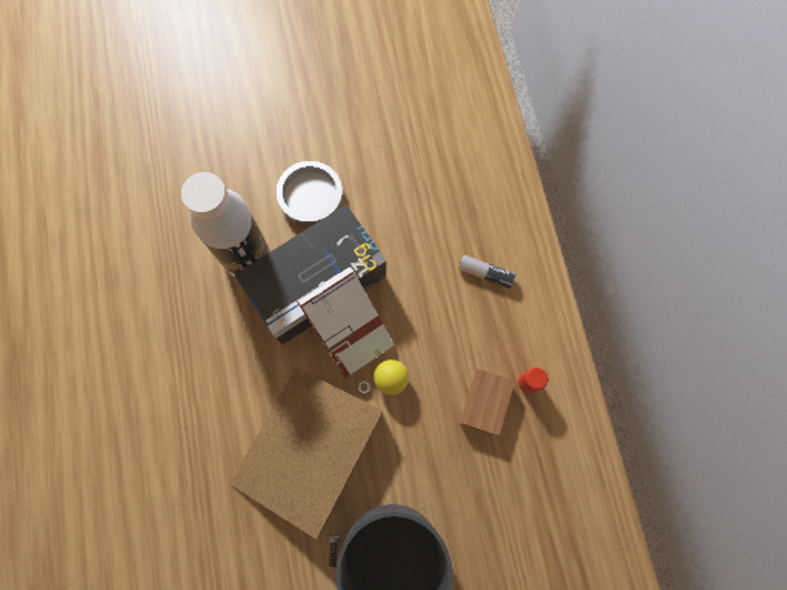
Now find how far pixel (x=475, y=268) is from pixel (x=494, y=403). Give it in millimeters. 120
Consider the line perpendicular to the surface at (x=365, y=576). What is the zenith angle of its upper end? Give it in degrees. 0
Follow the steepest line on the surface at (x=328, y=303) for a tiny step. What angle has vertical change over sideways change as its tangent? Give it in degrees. 44
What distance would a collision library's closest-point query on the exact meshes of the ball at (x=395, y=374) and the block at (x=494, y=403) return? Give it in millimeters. 53
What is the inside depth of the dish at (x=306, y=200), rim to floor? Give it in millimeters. 11
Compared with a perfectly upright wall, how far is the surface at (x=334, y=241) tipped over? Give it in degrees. 90
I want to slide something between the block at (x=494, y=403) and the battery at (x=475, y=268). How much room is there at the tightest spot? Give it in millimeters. 80
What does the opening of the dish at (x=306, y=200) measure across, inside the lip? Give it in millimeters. 50
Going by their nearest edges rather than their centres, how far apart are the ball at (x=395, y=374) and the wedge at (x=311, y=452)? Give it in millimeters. 14
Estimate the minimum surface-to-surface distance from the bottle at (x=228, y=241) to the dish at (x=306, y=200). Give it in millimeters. 29
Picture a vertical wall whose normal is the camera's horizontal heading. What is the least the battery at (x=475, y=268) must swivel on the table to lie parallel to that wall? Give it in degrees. 21
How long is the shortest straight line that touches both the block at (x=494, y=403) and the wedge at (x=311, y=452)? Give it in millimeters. 66
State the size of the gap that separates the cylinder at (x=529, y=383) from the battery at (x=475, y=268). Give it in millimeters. 75
